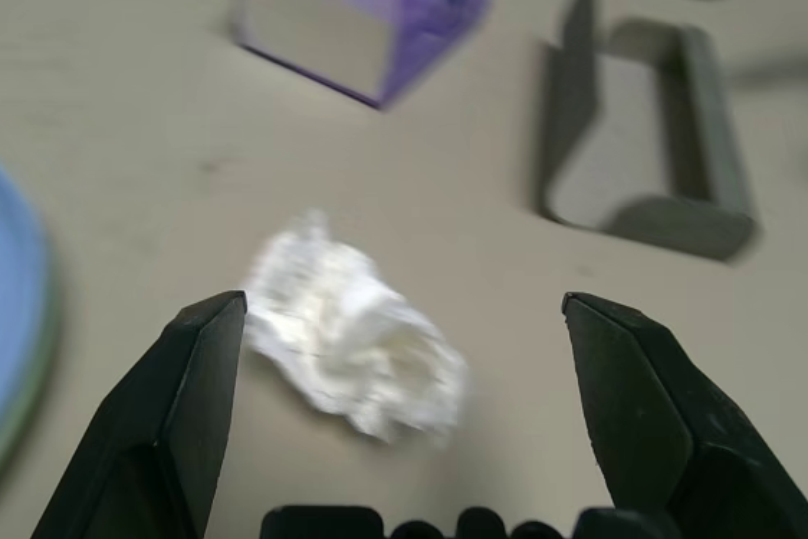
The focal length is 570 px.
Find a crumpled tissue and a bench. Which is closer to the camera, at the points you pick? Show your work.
Crumpled tissue: pixel (358, 341), depth ≈ 16.7 cm
Bench: pixel (122, 120), depth ≈ 26.6 cm
Depths: 16.7 < 26.6
Answer: crumpled tissue
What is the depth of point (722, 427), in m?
0.08
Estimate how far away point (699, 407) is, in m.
0.08
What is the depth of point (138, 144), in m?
0.26
